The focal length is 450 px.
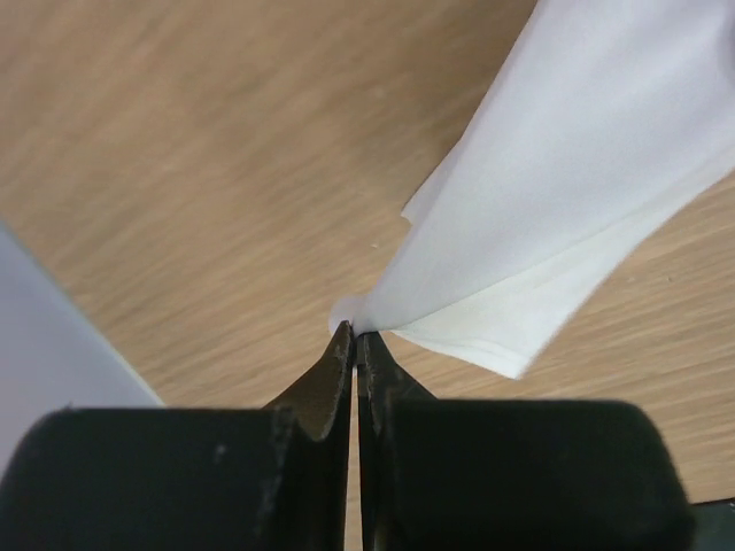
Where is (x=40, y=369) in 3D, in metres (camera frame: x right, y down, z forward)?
(-0.316, 0.088, 0.429)

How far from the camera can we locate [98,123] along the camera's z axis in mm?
320

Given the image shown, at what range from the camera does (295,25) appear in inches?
10.19

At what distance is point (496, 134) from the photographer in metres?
0.23

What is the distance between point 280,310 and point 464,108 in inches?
7.91

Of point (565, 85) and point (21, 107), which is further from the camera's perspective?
point (21, 107)

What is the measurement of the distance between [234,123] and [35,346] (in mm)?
321

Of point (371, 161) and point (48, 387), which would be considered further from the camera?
point (48, 387)

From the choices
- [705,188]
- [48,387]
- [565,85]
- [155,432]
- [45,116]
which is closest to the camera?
[155,432]

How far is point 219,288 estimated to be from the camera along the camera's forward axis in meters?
0.36

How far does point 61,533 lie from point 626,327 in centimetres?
32.5

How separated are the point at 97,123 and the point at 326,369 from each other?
31.5 cm

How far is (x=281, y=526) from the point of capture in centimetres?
3.4

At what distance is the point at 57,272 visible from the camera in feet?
1.31

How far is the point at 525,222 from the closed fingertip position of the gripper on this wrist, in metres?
0.14

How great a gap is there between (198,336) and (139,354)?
0.08 m

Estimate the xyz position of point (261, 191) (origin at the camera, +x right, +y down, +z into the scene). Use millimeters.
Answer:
(-75, -60, 313)

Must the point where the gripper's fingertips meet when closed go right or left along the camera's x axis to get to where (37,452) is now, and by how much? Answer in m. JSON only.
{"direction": "left", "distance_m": 0.020}

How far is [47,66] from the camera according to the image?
309mm

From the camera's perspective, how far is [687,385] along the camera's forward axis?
0.30 meters

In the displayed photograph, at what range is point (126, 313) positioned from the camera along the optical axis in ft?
1.32

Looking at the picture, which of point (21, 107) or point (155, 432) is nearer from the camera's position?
point (155, 432)

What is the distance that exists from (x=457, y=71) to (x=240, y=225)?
181 mm

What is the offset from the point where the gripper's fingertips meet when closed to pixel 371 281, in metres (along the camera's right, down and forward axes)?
(0.005, -0.016, 0.175)

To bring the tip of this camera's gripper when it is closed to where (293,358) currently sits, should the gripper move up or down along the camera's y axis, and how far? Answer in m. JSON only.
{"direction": "down", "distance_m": 0.049}

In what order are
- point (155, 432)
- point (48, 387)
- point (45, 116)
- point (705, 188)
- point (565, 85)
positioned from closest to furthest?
point (155, 432) → point (565, 85) → point (705, 188) → point (45, 116) → point (48, 387)

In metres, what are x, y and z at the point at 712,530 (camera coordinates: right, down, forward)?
(0.267, 0.196, 0.347)
